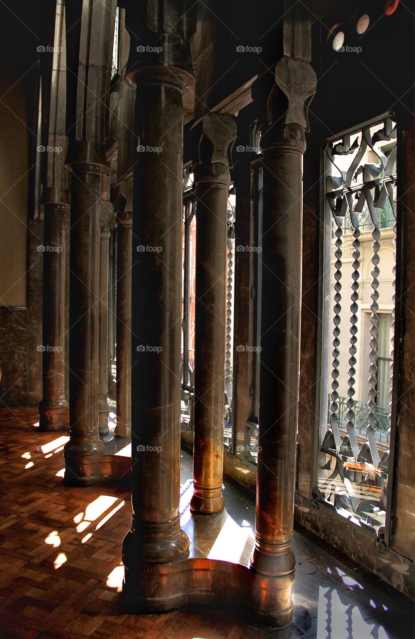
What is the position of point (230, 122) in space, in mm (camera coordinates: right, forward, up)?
(162, 3605, 1402)

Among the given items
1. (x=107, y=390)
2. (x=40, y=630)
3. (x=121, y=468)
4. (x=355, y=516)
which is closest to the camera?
(x=40, y=630)

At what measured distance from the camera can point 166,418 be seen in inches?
113

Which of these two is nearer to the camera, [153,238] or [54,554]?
[153,238]

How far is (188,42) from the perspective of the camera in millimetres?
2881

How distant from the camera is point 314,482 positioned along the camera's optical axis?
371cm

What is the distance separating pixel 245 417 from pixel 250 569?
2005 mm

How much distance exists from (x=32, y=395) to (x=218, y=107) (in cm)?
738

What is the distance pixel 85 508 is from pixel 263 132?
11.1 feet

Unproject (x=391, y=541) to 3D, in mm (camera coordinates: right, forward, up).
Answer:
(1080, 2967, -1302)

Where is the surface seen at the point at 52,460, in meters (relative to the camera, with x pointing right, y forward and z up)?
(-1.76, 5.76, -1.60)

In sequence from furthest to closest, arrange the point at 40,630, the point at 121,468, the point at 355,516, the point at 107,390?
the point at 107,390
the point at 121,468
the point at 355,516
the point at 40,630

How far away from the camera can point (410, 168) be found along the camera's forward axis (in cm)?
289

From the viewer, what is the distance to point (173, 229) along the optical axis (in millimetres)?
2838

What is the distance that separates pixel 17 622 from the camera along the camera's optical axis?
2758 millimetres

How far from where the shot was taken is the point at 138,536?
2865 millimetres

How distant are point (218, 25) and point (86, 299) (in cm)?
256

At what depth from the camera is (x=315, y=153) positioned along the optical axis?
3754mm

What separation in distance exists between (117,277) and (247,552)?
3.60 meters

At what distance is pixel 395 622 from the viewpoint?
2682mm

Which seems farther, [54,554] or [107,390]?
[107,390]

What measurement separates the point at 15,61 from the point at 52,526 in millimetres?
8503

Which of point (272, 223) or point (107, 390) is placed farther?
point (107, 390)
